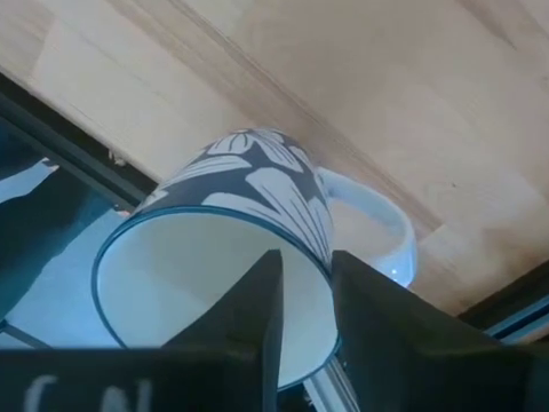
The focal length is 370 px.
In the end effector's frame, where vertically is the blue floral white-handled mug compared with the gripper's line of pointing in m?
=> 0.018 m up
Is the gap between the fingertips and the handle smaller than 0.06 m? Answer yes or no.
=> Yes
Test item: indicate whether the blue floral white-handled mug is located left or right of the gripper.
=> Left
